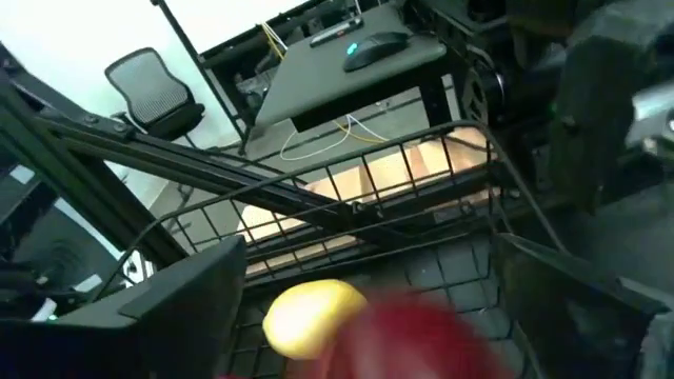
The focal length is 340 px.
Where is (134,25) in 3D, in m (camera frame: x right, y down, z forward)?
(-1.407, -1.124, 2.299)

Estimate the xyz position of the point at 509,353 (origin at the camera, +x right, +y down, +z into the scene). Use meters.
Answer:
(0.109, 0.105, 0.219)

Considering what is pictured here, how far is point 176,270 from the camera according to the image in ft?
0.259

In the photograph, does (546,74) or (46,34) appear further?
(46,34)

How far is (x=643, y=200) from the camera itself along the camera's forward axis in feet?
0.869

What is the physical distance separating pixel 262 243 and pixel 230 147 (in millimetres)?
2677

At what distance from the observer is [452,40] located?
34.3 cm

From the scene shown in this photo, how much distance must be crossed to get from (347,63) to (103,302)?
1.997ft

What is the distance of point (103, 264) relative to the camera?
1.018 meters

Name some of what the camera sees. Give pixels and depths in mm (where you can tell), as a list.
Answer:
- yellow lemon (311, 314)
- red fruit (405, 337)
- dark basket (348, 205): 293 mm

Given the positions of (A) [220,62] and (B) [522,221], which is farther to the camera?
(A) [220,62]

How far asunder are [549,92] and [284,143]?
2.454 meters

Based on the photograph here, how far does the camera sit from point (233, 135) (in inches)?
113.56

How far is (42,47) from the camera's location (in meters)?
2.243

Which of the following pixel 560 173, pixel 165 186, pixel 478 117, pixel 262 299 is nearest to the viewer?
pixel 560 173

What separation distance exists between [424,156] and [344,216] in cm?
18.7

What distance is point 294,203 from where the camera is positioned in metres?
0.281

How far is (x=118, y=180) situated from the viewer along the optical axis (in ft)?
0.938
